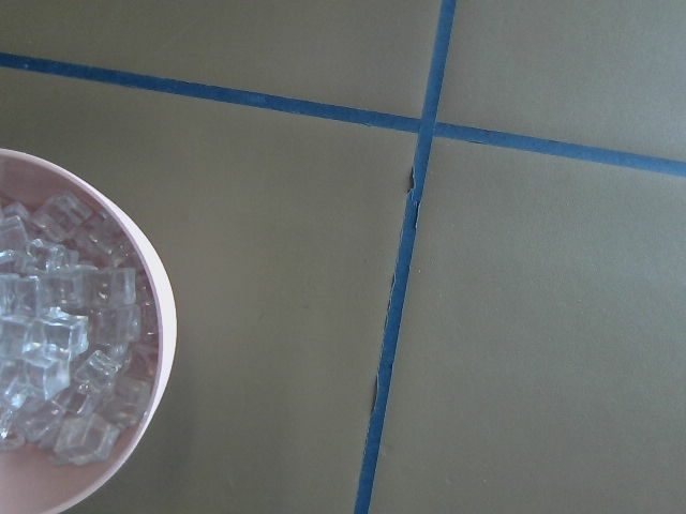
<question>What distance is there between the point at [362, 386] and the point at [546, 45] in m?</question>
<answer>0.273 m.</answer>
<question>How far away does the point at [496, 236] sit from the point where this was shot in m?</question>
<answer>0.350 m.</answer>
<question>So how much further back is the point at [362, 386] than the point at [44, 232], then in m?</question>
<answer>0.046 m.</answer>
